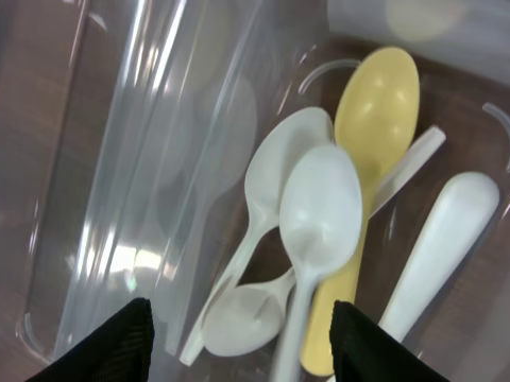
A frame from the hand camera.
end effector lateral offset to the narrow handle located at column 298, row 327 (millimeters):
26 to the right
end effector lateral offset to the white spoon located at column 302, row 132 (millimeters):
29 to the right
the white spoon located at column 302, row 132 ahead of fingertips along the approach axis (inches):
3.6
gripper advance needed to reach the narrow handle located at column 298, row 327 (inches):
1.9
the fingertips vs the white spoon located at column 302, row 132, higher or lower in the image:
lower
